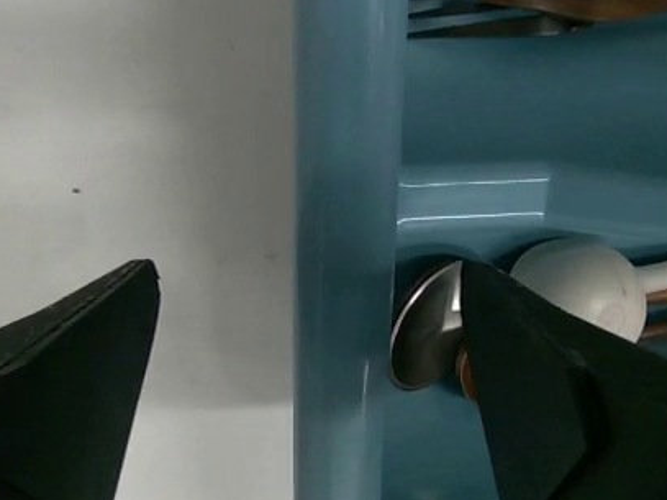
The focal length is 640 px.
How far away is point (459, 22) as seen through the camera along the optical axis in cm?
19.7

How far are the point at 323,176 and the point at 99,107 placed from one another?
0.10m

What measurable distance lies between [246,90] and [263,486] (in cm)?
15.8

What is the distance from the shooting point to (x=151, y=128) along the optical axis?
199mm

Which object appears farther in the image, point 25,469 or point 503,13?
point 503,13

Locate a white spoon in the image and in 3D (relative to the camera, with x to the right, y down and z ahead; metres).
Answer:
[587,281], at (0.086, 0.010, 0.218)

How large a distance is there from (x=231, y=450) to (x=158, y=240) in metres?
0.09

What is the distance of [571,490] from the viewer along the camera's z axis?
84 mm

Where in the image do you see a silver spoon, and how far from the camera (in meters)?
[423, 327], 0.216 meters

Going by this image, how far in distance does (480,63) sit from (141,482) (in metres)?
0.20

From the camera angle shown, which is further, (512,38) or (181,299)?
(181,299)

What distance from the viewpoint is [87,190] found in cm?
20.2

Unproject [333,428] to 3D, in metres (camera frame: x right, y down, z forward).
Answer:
(0.000, 0.039, 0.144)

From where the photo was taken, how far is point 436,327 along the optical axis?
0.716 feet

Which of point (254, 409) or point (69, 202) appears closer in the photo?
point (69, 202)

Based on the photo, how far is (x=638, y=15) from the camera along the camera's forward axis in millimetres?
197

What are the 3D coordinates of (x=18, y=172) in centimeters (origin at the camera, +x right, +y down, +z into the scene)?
(-9.7, -2.4, 19.5)

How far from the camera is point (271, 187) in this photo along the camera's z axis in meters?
0.21

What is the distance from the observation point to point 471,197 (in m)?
0.17
